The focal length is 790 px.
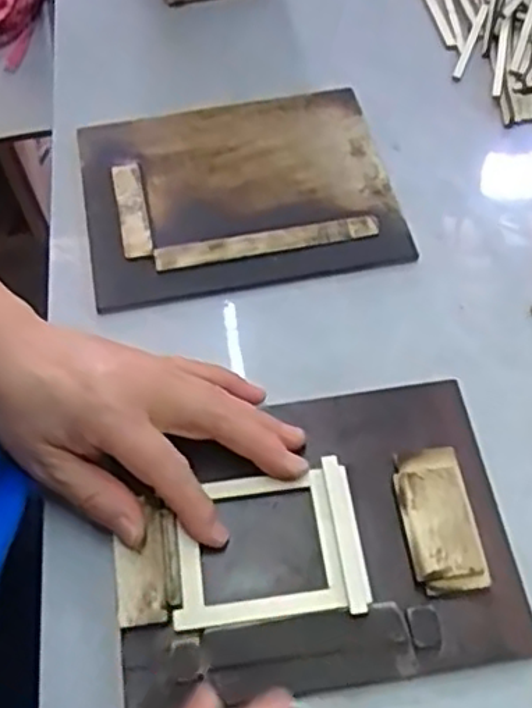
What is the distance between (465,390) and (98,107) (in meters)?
0.394

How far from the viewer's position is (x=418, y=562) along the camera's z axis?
36.4 centimetres

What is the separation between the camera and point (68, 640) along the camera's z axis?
1.222 ft

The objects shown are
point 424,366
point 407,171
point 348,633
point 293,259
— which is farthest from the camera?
point 407,171

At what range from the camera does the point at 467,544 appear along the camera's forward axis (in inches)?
14.48

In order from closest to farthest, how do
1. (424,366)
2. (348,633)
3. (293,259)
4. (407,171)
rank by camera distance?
(348,633) < (424,366) < (293,259) < (407,171)

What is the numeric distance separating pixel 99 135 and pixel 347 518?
1.027 feet

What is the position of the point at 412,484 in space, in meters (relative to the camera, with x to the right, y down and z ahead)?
(0.072, 0.065, 0.384)

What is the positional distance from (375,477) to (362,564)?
0.150 feet

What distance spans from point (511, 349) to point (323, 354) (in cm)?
10.8

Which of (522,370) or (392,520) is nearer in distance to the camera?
(392,520)

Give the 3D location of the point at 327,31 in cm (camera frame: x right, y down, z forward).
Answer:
(5.1, -26.7, 66.4)

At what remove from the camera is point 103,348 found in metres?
0.395

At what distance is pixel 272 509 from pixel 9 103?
741 mm

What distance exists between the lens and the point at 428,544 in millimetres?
367

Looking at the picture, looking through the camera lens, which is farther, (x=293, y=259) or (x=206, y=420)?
(x=293, y=259)

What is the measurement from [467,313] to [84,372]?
0.734 ft

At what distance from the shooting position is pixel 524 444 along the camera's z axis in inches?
16.37

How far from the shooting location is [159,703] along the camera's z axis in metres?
0.340

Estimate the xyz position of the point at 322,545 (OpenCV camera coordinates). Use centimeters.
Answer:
(2.7, 9.3, 37.4)

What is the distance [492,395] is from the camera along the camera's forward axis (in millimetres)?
428

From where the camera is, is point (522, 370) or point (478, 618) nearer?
point (478, 618)

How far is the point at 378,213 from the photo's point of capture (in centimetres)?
50.0
